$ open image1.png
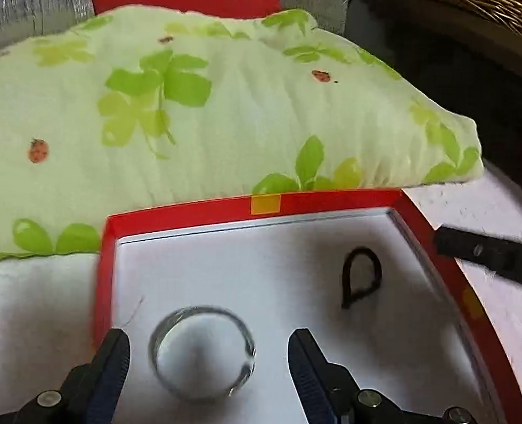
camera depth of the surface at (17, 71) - 23 centimeters
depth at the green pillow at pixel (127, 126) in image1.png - 23 centimeters
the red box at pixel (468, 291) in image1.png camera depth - 22 centimeters
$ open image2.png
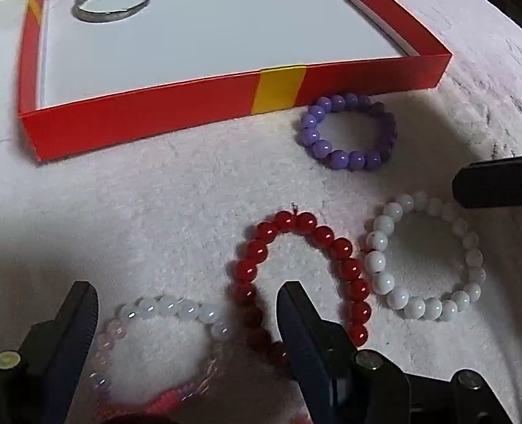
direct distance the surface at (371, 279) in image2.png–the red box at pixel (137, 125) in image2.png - 13 centimeters
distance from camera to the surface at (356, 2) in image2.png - 28 centimeters
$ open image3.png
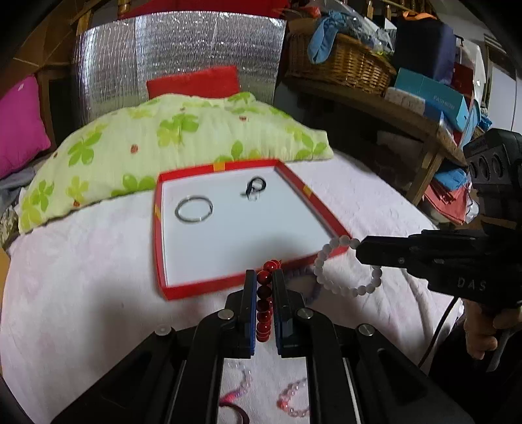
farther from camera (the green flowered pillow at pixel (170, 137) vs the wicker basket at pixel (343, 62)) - the wicker basket
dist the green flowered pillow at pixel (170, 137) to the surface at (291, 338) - 42 centimeters
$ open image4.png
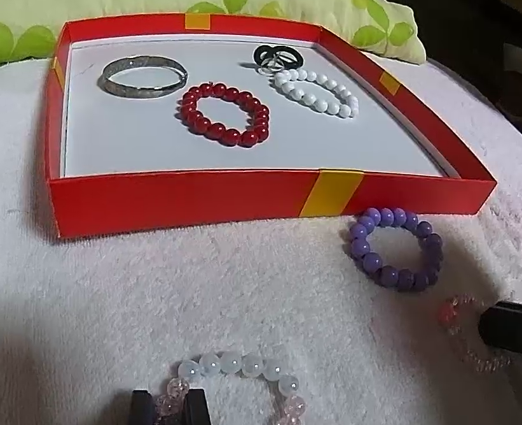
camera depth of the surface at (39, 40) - 30 centimeters
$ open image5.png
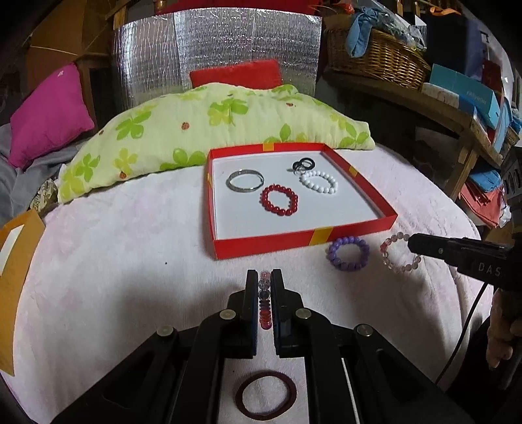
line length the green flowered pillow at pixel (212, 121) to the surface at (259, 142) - 12 centimeters
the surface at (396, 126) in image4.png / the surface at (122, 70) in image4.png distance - 22 centimeters
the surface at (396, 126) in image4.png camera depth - 31 centimeters
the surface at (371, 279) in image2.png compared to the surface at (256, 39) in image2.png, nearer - the surface at (371, 279) in image2.png
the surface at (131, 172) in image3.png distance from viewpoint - 33 centimeters
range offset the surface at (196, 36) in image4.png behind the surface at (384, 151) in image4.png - 10 centimeters
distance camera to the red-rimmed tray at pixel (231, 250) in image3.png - 27 centimeters
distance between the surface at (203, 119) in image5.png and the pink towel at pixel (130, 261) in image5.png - 33 centimeters
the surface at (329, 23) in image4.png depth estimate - 44 centimeters
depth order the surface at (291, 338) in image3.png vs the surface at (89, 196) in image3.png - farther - the surface at (89, 196) in image3.png
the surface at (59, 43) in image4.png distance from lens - 26 centimeters
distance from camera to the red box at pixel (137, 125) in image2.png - 17 centimeters
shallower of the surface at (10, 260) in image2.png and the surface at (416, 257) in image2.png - the surface at (10, 260) in image2.png
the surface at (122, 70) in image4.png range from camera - 28 centimeters
